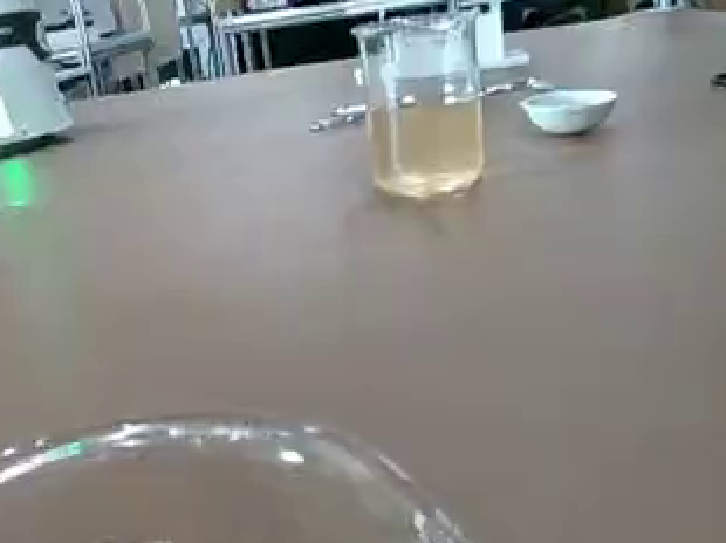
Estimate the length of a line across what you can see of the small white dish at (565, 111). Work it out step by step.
Real size ≈ 5.7 cm
Opposite edges: (528, 112), (610, 112)
Size in the image = 610 - 528 = 82 px
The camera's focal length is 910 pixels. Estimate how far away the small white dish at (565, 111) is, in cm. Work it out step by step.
Depth = focal length · real size / size in the image = 910 · 5.7 / 82 = 63.3 cm
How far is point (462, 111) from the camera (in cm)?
54.2
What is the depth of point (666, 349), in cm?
29.7
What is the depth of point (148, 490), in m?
0.141
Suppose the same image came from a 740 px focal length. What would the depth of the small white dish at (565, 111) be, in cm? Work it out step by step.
Depth = focal length · real size / size in the image = 740 · 5.7 / 82 = 51.4 cm
